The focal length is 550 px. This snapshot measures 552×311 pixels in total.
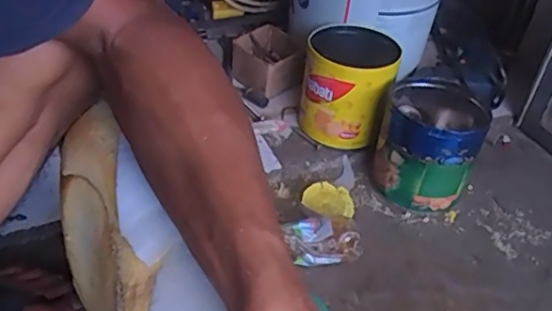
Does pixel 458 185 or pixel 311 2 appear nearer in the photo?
pixel 458 185

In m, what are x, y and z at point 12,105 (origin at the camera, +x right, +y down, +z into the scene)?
(-0.185, -0.035, 0.387)

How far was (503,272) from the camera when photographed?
77.5 centimetres

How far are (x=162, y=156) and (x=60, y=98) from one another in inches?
5.96

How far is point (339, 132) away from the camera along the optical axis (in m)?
0.90

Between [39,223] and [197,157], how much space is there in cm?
53.3

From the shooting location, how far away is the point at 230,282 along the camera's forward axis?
0.28m

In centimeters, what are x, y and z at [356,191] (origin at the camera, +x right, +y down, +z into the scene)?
(12.9, 5.7, 87.8)

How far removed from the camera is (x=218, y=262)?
28.8cm

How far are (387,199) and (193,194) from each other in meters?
0.59

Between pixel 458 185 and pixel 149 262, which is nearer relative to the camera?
pixel 149 262

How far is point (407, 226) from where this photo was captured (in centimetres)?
82.0

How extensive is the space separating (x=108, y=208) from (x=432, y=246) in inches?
21.17

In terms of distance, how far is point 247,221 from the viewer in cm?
28.0

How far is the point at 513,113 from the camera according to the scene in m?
1.03

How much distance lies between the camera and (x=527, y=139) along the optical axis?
3.308ft

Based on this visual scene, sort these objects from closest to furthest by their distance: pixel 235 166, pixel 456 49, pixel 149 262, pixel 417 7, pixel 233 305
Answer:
pixel 233 305 → pixel 235 166 → pixel 149 262 → pixel 417 7 → pixel 456 49

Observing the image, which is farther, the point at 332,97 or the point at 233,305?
the point at 332,97

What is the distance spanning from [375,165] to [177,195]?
0.58 metres

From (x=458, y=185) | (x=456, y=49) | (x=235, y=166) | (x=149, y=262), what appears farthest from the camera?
(x=456, y=49)

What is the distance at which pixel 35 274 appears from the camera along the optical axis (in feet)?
2.24

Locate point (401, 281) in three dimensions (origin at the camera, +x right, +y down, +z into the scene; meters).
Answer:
(0.170, 0.171, 0.749)

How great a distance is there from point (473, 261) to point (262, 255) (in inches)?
23.48
